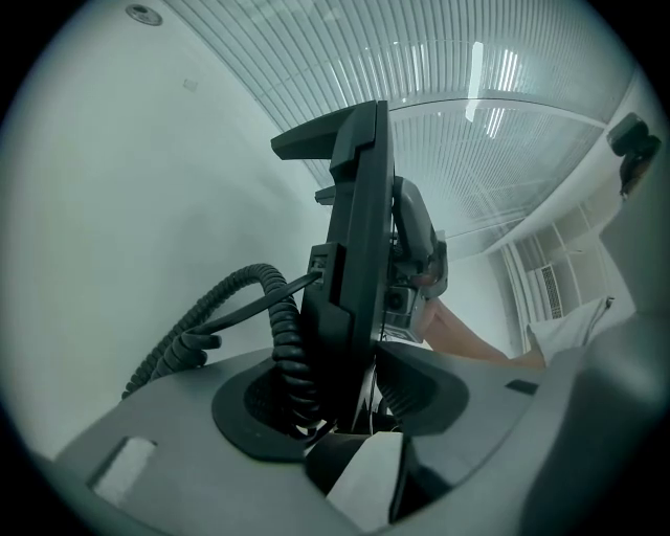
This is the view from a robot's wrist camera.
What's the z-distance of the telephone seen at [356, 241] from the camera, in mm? 72 mm, roughly.
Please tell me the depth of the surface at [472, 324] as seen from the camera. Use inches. Somewhere near 71 in.
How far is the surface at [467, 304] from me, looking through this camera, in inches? 73 in or so.
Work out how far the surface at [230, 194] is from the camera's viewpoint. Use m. Depth: 0.16 m.
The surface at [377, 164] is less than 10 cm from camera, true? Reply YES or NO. YES.
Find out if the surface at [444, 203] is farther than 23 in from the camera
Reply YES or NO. YES.
